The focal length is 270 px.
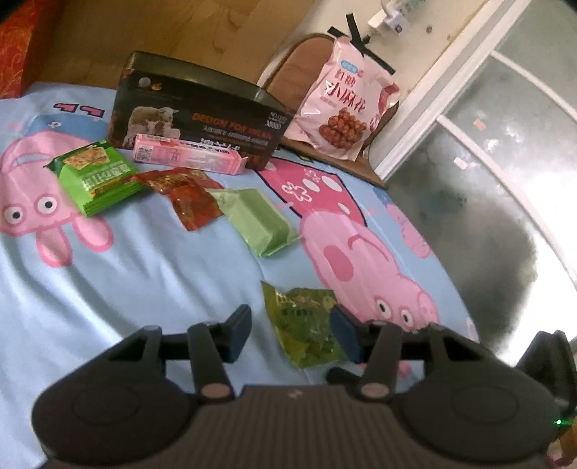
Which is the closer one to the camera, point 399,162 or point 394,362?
point 394,362

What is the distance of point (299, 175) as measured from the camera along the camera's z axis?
1.273 ft

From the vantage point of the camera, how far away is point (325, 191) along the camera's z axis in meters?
0.40

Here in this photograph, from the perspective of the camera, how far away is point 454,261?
1.879 ft

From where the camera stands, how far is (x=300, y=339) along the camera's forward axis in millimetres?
182

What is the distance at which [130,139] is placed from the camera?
0.21 meters

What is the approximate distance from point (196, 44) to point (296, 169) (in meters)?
0.29

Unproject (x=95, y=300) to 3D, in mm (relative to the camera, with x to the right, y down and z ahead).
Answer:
(-116, 30, 122)

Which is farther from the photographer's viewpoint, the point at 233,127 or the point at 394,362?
the point at 233,127

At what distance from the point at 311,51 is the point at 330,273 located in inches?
17.02

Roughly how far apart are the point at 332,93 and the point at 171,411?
507 millimetres

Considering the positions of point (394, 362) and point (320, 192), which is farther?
point (320, 192)

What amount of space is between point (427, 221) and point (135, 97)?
2.156 ft

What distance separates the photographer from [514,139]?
43.0 cm

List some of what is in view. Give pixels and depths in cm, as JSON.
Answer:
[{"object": "large pink snack bag", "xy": [342, 111], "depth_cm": 45.8}, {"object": "bright green cracker pack", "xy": [97, 176], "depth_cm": 15.6}, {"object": "dark green snack packet", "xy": [306, 325], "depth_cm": 19.1}, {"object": "pale green packet", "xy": [258, 220], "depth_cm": 22.6}, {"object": "pink bar", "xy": [188, 156], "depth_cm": 24.0}, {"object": "blue cartoon-pig sheet", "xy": [144, 274], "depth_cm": 15.4}]

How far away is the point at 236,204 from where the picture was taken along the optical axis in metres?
0.23

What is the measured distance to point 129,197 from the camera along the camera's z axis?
0.18 m

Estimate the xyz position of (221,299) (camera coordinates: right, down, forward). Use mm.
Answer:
(-51, 36, 178)
